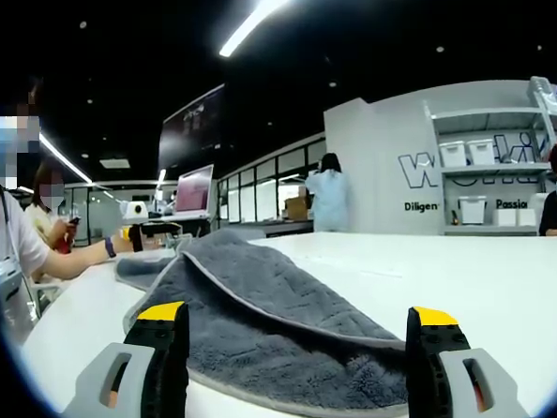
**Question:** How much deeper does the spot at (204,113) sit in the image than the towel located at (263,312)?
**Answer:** ~69.0 cm

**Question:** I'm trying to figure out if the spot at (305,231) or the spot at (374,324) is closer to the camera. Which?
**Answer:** The spot at (374,324)

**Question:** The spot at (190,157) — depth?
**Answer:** ~91.9 cm

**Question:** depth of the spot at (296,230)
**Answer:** ~271.6 cm

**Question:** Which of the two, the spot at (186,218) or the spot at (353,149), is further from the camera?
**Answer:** The spot at (353,149)

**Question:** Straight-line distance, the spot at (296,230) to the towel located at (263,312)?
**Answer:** ~256.7 cm

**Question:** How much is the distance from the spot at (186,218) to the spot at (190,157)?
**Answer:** ~32.1 cm

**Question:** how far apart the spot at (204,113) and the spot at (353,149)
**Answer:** ~240.1 cm

